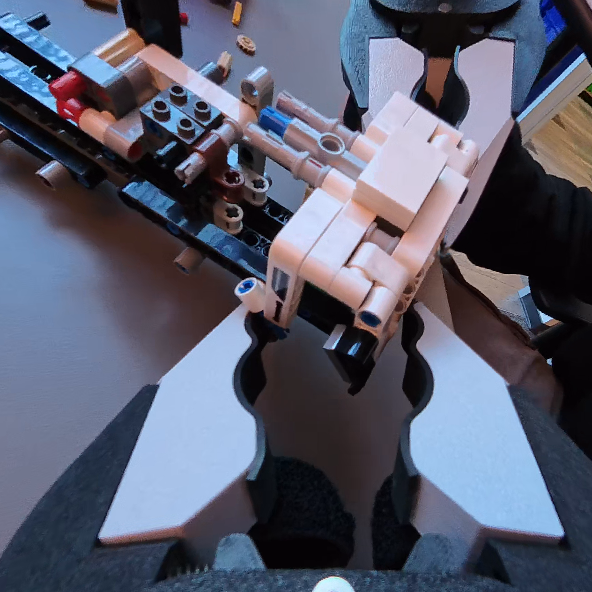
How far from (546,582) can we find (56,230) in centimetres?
18.0

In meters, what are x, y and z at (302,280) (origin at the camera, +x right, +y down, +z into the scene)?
(0.002, -0.003, 0.095)

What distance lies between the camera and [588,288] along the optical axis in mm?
380

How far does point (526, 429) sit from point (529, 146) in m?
3.620

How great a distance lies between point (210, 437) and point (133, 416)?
0.064 ft

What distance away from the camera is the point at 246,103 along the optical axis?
0.125 meters

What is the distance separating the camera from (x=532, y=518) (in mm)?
55

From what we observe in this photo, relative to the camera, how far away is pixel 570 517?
0.179 feet

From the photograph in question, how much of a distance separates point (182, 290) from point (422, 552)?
139mm

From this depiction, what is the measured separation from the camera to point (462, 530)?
0.188 feet

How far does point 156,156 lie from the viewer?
4.60 inches

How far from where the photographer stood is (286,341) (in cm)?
17.6

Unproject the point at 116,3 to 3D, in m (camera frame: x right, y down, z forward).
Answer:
(-0.092, -0.153, 0.235)

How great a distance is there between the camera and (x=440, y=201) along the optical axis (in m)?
0.099

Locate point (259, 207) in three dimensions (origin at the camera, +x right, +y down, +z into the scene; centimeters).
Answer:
(-1.1, -3.0, 13.9)

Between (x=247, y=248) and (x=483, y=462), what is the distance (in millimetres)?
95

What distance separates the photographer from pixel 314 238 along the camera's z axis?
8.9 cm

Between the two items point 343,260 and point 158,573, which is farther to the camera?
point 343,260

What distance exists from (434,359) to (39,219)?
0.152 m
